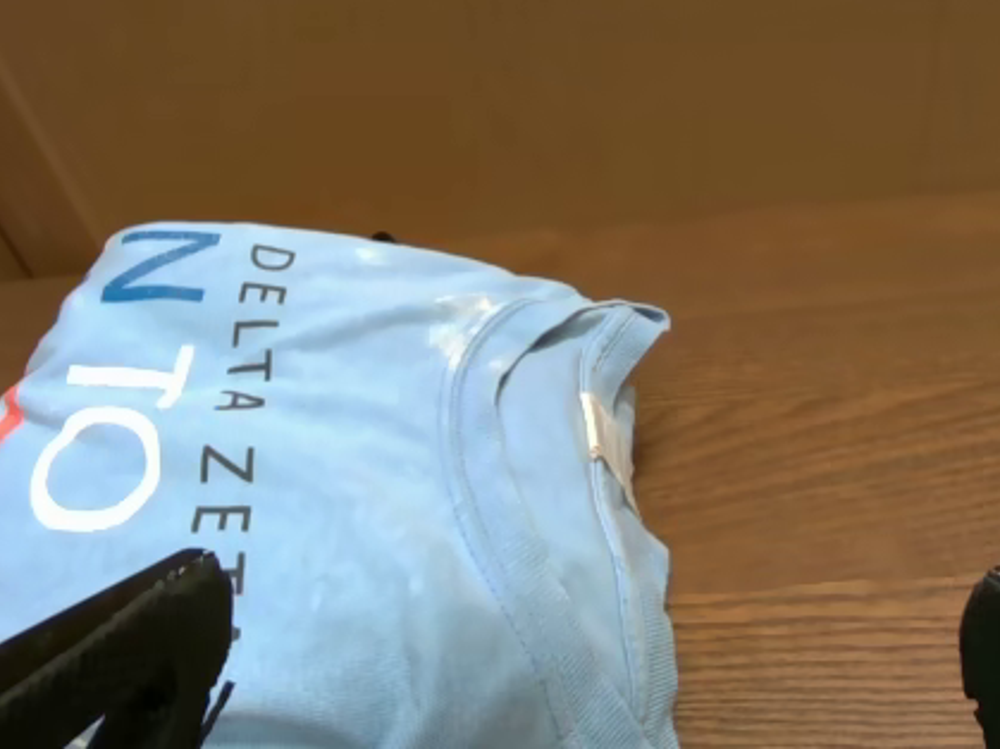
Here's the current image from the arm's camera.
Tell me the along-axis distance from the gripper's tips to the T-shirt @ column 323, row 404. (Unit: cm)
The fingertips would draw even with the T-shirt after a forward move of 12.9 cm.
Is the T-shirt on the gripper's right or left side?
The T-shirt is positioned to the gripper's left.
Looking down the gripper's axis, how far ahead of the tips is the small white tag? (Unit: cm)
Measured along the approach axis, the fingertips are short of the small white tag by 15.5 cm.
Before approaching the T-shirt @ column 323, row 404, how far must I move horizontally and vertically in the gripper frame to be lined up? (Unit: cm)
To center the T-shirt @ column 323, row 404 on the tool axis, the gripper moves 8.5 cm left and 5.4 cm down.
